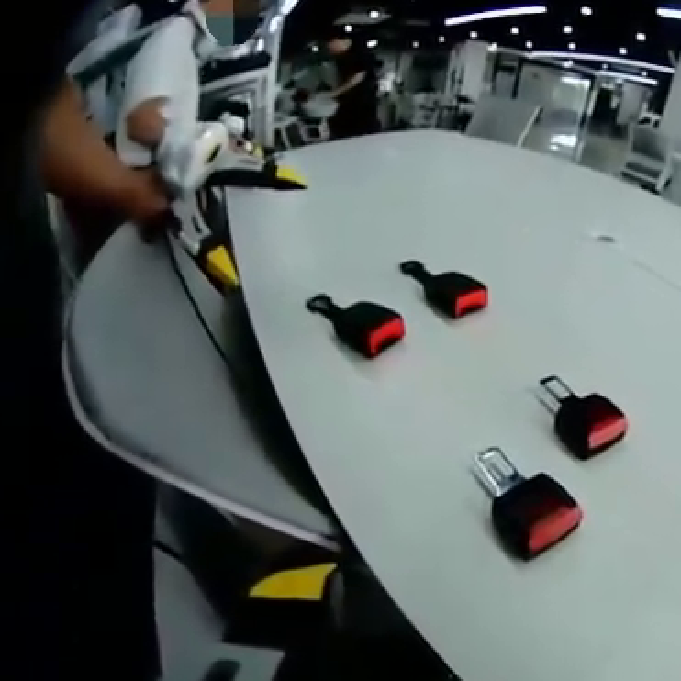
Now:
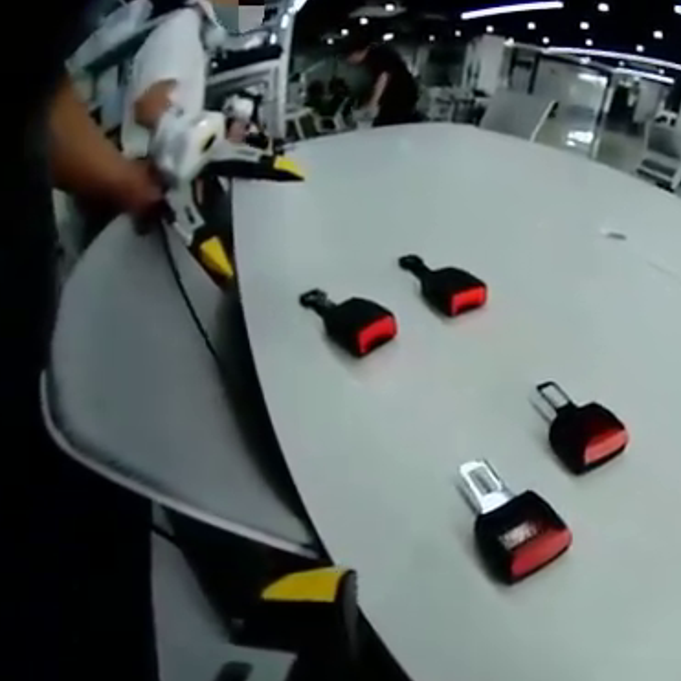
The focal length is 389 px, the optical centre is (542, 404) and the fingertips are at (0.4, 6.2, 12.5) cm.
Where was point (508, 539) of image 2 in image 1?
[523, 518]
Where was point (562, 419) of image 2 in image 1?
[566, 409]
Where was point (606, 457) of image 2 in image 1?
[609, 443]
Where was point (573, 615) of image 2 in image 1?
[586, 589]
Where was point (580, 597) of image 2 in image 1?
[592, 575]
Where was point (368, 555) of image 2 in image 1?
[391, 540]
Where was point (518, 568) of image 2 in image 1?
[534, 544]
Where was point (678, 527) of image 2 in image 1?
[677, 508]
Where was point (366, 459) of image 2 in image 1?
[383, 452]
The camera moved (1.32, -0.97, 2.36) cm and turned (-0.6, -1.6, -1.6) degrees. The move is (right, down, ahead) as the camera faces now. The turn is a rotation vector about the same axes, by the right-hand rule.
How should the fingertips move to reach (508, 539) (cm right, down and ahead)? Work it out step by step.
In image 1: (523, 518)
Lens distortion: too large to triangulate
Estimated depth ≈ 22.0 cm
Right of the camera ≈ -2.0 cm
Down from the camera ≈ 8.0 cm
From the fingertips = (right, down, depth) − fingertips = (-2.0, 8.0, 22.0) − (0.4, 6.2, 12.5) = (-2.4, 1.8, 9.5) cm
Between the fingers? no
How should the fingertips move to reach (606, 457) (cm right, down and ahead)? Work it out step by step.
In image 1: (609, 443)
Lens distortion: small
With the camera's turn undone = (609, 443) rotated by (0.6, 1.6, 1.6) degrees = (619, 441)
Parallax in y = 441 − 457 = -16 px
Pixels from centre = 441 − 404 = 37 px
Depth = (focal length × move down − pixels from centre × move ahead) ÷ parallax = (389 × (-0.97) − 37 × 2.36) ÷ (-16) = (-377.33 − 87.32) ÷ (-16) = -464.65 ÷ (-16) = 29.0 cm
Right of the camera ≈ 4.9 cm
Down from the camera ≈ 4.1 cm
From the fingertips = (right, down, depth) − fingertips = (4.9, 4.1, 29.0) − (0.4, 6.2, 12.5) = (4.5, -2.1, 16.5) cm
Between the fingers? no
